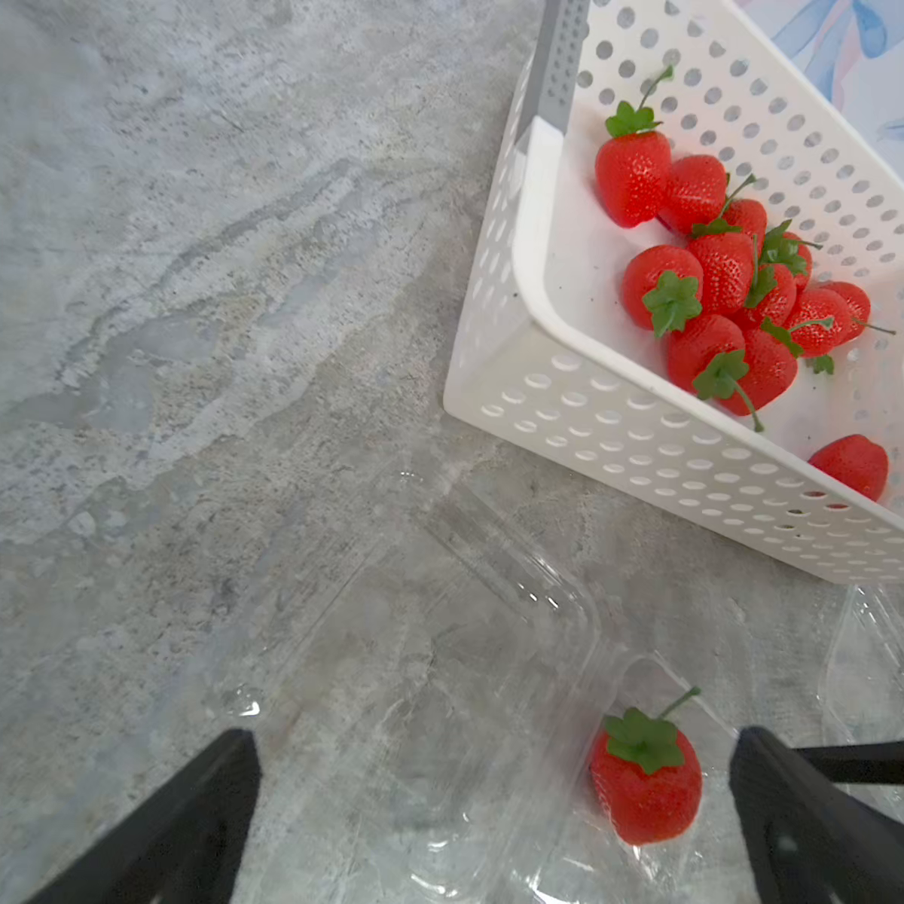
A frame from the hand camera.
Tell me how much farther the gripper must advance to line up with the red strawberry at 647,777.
4.9 centimeters ahead.
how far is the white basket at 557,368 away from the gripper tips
approx 9.3 centimeters
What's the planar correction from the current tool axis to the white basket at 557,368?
Move the gripper 1.7 centimeters right and 4.4 centimeters up.
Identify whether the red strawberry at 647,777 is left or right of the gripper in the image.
It's right for the red strawberry at 647,777.
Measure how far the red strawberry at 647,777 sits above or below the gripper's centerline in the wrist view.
Moving 8.5 centimeters down aligns it.
